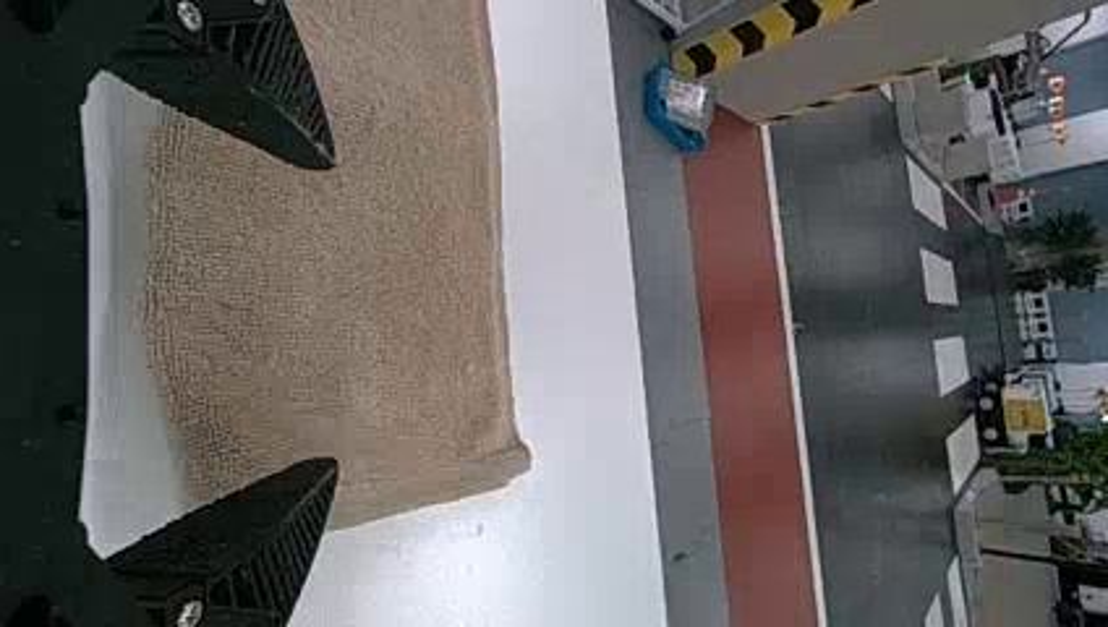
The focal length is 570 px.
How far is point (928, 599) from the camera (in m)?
4.21
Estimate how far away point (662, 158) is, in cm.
207.2
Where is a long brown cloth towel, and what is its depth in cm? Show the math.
Pixel: (325, 291)
Edges: (146, 279), (497, 247)
Size in the image = sqrt((497 - 146)**2 + (279 - 247)**2) = 352 px
Actual size ~ 16.5 cm
Distance = focal length * actual size / size in the image = 570 * 16.5 / 352 = 26.7 cm
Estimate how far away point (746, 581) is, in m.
2.16
